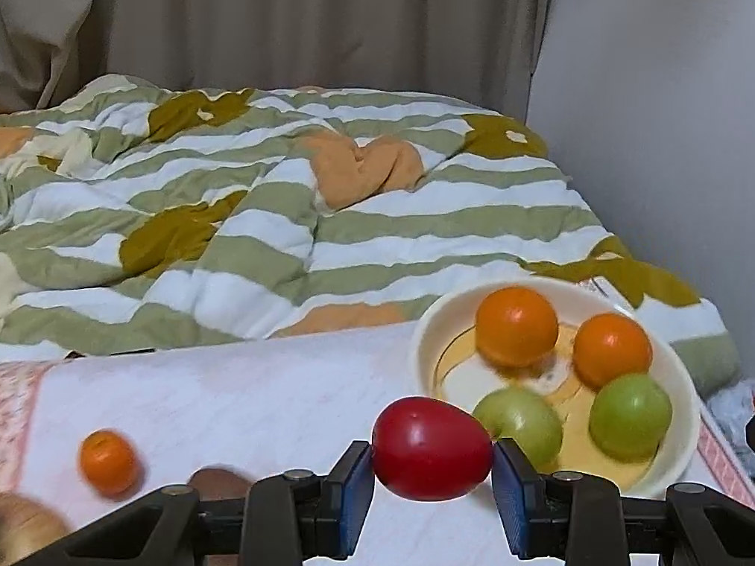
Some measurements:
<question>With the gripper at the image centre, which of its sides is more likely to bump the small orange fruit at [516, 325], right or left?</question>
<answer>Right.</answer>
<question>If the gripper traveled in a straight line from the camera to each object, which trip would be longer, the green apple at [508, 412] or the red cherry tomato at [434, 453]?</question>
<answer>The green apple.</answer>
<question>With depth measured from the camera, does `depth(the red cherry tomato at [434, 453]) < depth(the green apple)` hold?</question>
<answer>Yes.</answer>
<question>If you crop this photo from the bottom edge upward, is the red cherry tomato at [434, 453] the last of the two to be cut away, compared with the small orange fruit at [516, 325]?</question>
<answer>No.</answer>
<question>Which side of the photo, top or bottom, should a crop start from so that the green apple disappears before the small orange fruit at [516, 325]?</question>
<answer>Bottom.</answer>
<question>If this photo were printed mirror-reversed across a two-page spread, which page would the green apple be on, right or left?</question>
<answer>Left.</answer>
